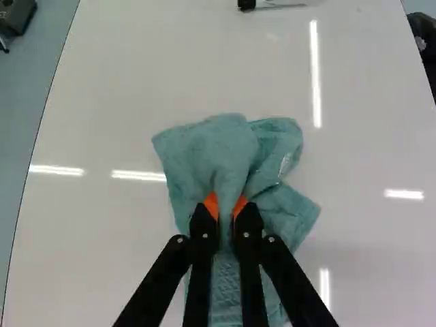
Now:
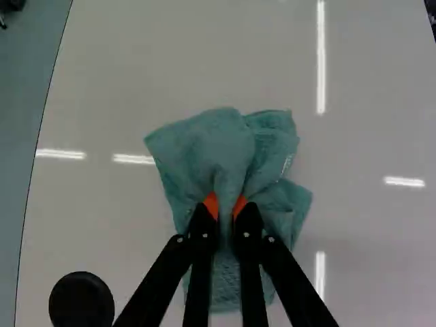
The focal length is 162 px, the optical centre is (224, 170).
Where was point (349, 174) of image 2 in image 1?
[346, 236]
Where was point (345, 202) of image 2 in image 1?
[343, 268]
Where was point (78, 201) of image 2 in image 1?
[61, 267]
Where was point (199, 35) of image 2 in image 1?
[189, 89]
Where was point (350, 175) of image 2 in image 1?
[347, 237]
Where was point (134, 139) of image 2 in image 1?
[121, 200]
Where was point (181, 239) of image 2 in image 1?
on the gripper
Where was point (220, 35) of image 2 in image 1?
[210, 89]
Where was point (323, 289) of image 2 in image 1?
out of view
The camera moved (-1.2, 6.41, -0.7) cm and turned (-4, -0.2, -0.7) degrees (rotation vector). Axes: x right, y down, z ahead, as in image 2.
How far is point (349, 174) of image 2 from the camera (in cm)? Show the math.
Match in image 1: (346, 236)
Lens distortion: small
With the camera's turn undone = (346, 236) rotated by (4, 0.2, 0.7) degrees = (343, 225)
Disparity in y = 225 − 174 = 51 px
Pixels from centre = 225 − 170 = 55 px
Depth = (focal length × move down − pixels from centre × move ahead) / disparity = (162 × 6.41 − 55 × (-0.7)) / 51 = (1038.42 − (-38.5)) / 51 = 1076.92 / 51 = 21.1 cm
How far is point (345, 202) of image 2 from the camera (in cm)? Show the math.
Match in image 1: (343, 268)
Lens distortion: small
With the camera's turn undone = (343, 268) rotated by (4, 0.2, 0.7) degrees = (338, 255)
Disparity in y = 255 − 202 = 53 px
Pixels from centre = 255 − 170 = 85 px
Depth = (focal length × move down − pixels from centre × move ahead) / disparity = (162 × 6.41 − 85 × (-0.7)) / 53 = (1038.42 − (-59.5)) / 53 = 1097.92 / 53 = 20.7 cm
